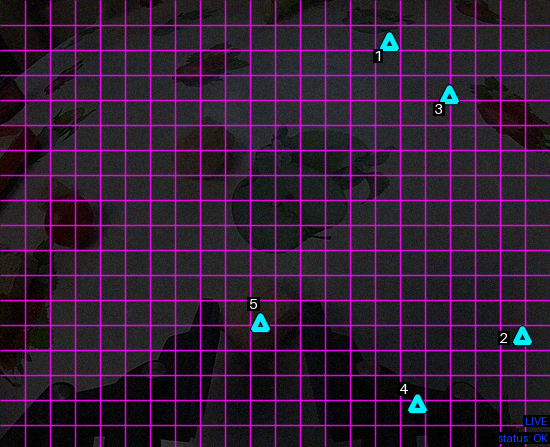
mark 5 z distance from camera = 11.4 centimetres
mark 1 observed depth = 26.3 centimetres
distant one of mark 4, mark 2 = mark 2
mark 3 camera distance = 20.7 centimetres
